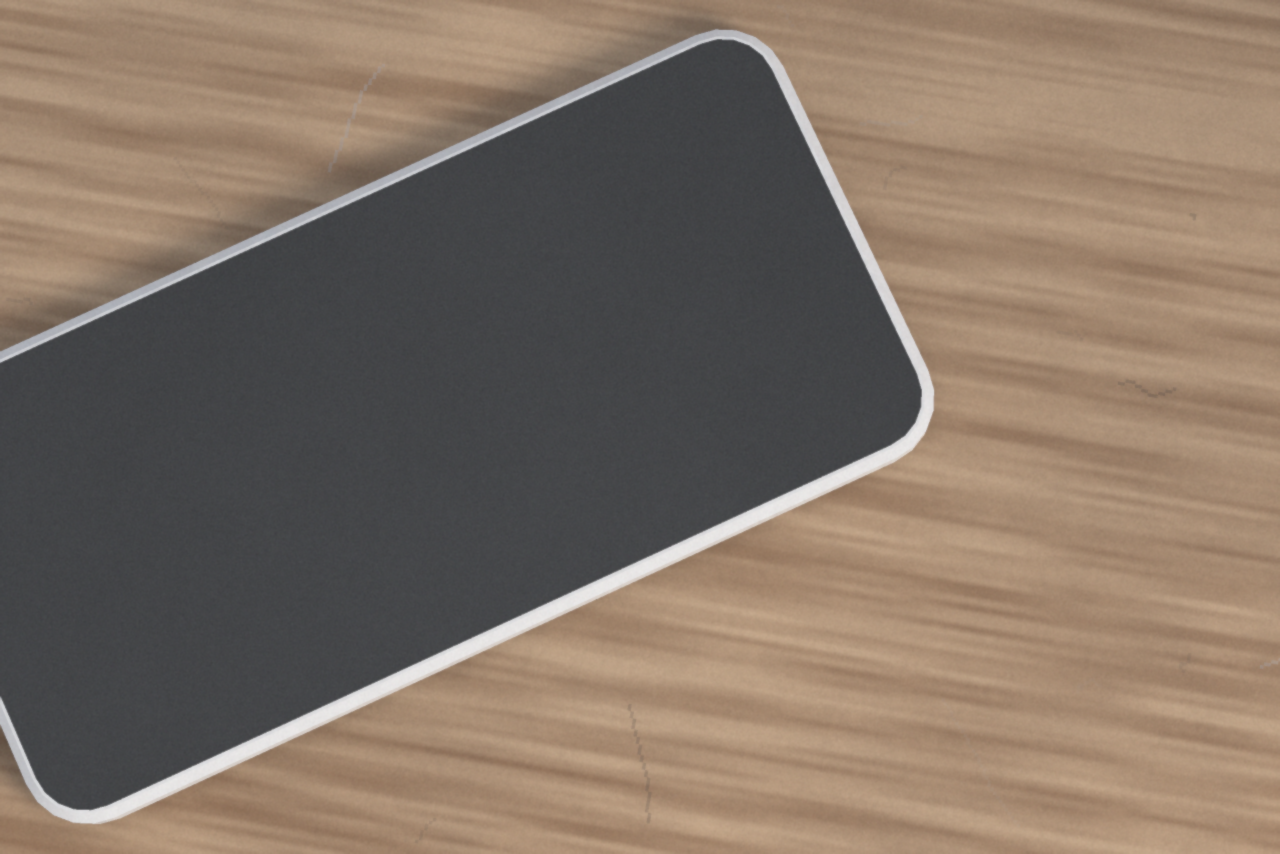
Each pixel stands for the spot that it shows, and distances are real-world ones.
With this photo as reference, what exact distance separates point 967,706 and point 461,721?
0.08 m

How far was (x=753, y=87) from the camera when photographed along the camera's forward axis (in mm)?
573

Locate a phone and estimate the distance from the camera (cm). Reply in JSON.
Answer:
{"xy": [432, 422], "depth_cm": 56.7}

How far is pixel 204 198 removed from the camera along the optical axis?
0.58m

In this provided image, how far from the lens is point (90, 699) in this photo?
563mm

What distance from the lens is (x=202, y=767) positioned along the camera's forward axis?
0.56 m

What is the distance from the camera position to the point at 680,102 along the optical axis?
57.3 centimetres

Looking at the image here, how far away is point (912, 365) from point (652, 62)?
65mm

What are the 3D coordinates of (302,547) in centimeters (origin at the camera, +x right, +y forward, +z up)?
(-5.4, 56.5, -1.9)

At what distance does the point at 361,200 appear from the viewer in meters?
0.57

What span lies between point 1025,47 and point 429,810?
15.7 cm

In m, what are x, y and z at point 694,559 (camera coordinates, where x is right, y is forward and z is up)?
(0.009, 0.571, -0.021)

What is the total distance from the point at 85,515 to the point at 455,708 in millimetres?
66

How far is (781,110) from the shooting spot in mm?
572

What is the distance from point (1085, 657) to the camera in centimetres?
56.7
